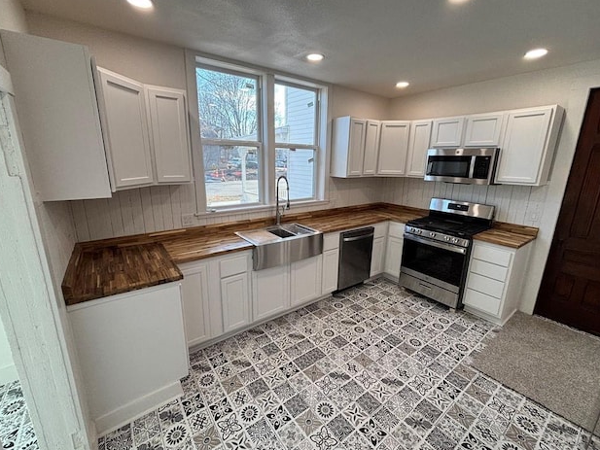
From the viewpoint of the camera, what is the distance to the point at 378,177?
14.2ft

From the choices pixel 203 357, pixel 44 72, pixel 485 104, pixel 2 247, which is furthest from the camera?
pixel 485 104

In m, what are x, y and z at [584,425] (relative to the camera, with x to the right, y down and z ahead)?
(1.89, 1.33, 1.78)

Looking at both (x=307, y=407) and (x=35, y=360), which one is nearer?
(x=35, y=360)

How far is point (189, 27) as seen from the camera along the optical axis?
195 cm

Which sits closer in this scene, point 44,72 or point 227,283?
point 44,72

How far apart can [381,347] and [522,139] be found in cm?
251

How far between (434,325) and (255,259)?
2.02 meters

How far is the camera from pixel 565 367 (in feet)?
7.49

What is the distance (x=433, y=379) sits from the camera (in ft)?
7.01

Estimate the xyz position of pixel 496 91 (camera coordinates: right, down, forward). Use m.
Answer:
(2.26, -1.54, 3.07)

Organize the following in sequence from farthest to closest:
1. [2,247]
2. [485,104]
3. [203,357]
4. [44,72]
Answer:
1. [485,104]
2. [203,357]
3. [44,72]
4. [2,247]

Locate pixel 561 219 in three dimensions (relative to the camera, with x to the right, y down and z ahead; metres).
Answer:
(2.72, -0.06, 2.79)

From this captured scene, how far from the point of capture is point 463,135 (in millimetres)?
3114

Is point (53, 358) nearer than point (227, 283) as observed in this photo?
Yes

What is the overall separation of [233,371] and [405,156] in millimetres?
3324

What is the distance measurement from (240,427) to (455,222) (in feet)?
10.6

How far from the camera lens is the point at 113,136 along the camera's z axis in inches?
69.7

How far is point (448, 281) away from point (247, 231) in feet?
7.75

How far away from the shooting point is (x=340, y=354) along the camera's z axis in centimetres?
239

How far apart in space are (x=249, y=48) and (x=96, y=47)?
3.78ft

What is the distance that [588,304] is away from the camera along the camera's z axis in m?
2.74

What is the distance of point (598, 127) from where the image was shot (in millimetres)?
2510
